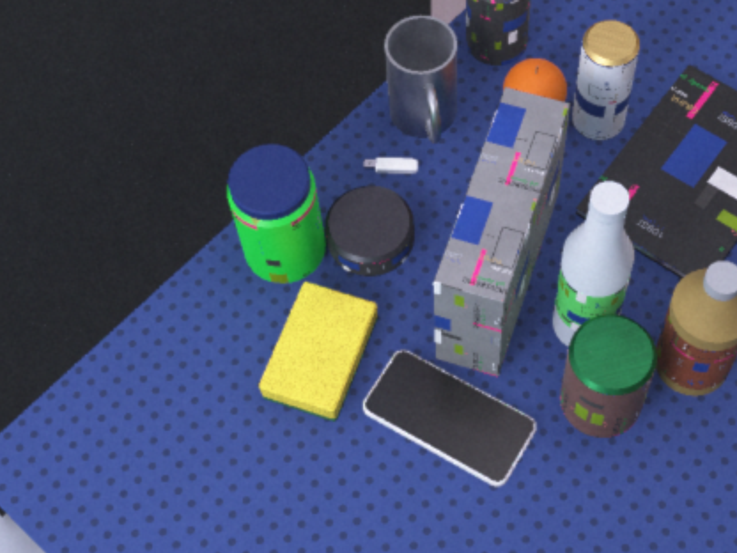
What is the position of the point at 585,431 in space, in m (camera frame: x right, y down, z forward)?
(0.193, 0.138, 1.193)

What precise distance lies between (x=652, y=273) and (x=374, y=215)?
27.1 cm

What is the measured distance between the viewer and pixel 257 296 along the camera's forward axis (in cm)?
128.4

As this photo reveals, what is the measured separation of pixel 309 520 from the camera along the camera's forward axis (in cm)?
118.2

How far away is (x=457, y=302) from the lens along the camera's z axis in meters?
1.121

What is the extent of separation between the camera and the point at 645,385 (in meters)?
1.114

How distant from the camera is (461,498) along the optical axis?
118.2cm

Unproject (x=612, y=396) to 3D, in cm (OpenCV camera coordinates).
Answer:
(20.2, 9.9, 110.7)

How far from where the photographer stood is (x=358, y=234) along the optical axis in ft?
4.161

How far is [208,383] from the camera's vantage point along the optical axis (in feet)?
4.088

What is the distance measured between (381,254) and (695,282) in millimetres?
300

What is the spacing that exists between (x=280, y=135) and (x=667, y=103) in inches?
30.25

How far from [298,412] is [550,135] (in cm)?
33.8

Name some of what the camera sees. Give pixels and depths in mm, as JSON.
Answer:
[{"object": "can", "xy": [605, 78], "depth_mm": 1244}, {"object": "plug", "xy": [392, 165], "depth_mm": 1330}, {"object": "sponge", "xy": [319, 351], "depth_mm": 1223}]

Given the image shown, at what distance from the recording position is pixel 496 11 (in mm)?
1303
